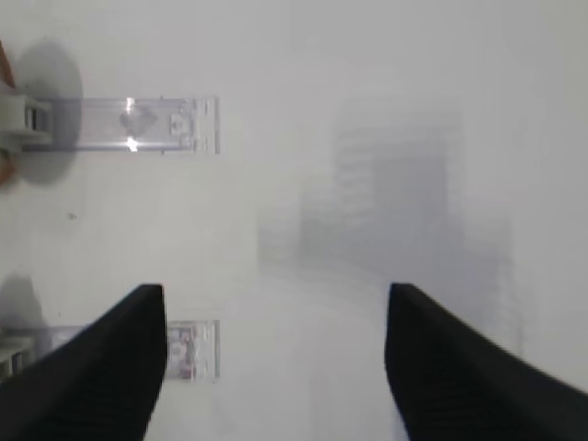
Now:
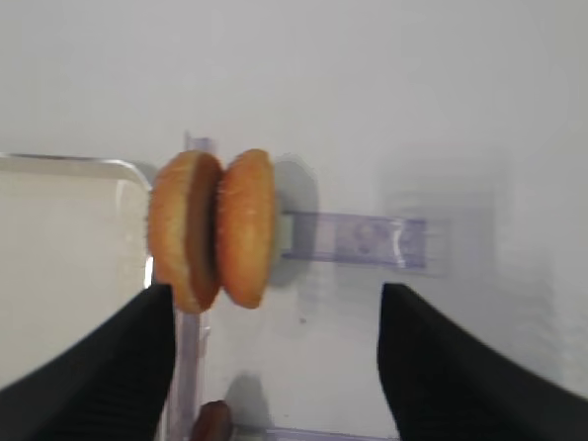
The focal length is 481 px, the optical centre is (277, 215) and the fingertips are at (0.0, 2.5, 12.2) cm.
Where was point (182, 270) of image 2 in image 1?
out of view
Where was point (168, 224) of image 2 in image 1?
out of view
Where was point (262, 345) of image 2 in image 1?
[30, 245]
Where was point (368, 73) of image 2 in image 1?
out of view
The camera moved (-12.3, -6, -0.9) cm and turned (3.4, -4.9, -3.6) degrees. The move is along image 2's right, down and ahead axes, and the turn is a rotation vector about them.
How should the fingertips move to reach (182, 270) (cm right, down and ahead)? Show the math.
In image 1: out of view, so can't triangulate
Depth by eye ≈ 23.4 cm
Right of the camera = (x − centre x) × depth ÷ focal length = (182 − 277) × 23.4 ÷ 481 = -4.6 cm
Down from the camera = (y − centre y) × depth ÷ focal length = (270 − 215) × 23.4 ÷ 481 = 2.7 cm
From the fingertips = (right, down, depth) − fingertips = (-4.6, 2.7, 23.4) − (0.0, 2.5, 12.2) = (-4.6, 0.2, 11.2) cm
Would the fingertips close on that exact spot? no
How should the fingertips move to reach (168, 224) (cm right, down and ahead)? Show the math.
In image 1: out of view, so can't triangulate
Depth by eye ≈ 23.1 cm
Right of the camera = (x − centre x) × depth ÷ focal length = (168 − 277) × 23.1 ÷ 481 = -5.2 cm
Down from the camera = (y − centre y) × depth ÷ focal length = (224 − 215) × 23.1 ÷ 481 = 0.4 cm
From the fingertips = (right, down, depth) − fingertips = (-5.2, 0.4, 23.1) − (0.0, 2.5, 12.2) = (-5.2, -2.1, 10.9) cm
Would the fingertips close on that exact spot? no
